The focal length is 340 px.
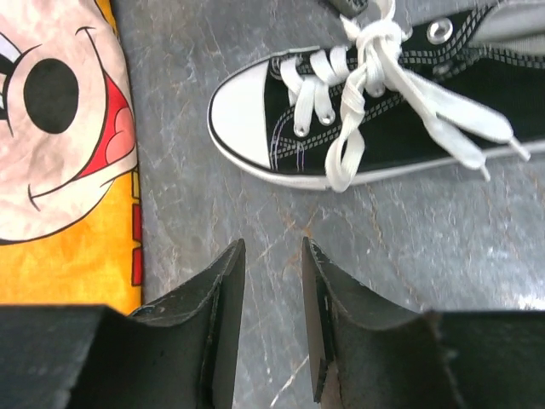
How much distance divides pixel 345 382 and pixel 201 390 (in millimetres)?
30

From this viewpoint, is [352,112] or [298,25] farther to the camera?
[298,25]

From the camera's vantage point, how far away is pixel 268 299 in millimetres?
258

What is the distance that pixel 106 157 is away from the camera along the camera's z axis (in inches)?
12.11

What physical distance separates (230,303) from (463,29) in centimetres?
14.3

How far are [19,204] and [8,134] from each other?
57 mm

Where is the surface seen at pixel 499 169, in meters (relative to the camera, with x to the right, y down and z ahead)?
(0.128, -0.021, 0.191)

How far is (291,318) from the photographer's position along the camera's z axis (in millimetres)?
249

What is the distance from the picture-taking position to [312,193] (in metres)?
0.24

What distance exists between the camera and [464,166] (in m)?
0.20

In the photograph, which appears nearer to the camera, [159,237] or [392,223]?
[392,223]

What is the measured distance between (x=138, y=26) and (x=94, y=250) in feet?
0.74

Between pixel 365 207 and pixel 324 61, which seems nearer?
pixel 324 61

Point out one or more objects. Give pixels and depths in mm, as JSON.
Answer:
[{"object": "toe cap", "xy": [243, 111], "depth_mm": 219}]

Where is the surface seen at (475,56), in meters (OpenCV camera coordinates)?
(0.094, -0.071, 0.156)

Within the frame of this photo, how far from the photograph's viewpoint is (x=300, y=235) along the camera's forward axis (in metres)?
0.25

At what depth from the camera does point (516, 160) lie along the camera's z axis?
0.19 m

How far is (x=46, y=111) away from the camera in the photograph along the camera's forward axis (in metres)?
0.29
